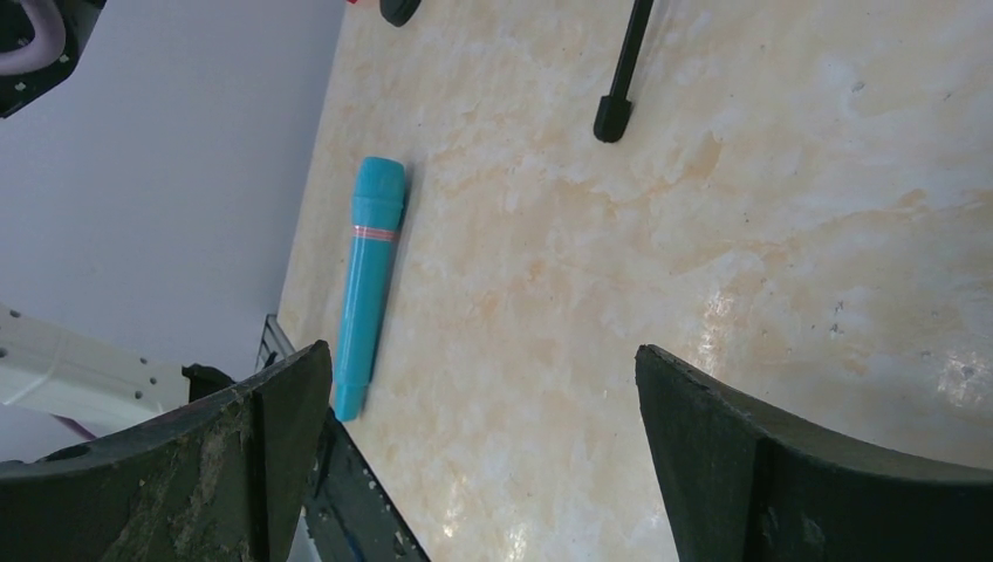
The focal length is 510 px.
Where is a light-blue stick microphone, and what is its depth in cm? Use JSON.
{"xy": [381, 182], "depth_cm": 43.2}
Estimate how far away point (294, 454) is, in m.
0.120
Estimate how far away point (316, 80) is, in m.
0.779
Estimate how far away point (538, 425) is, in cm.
27.4
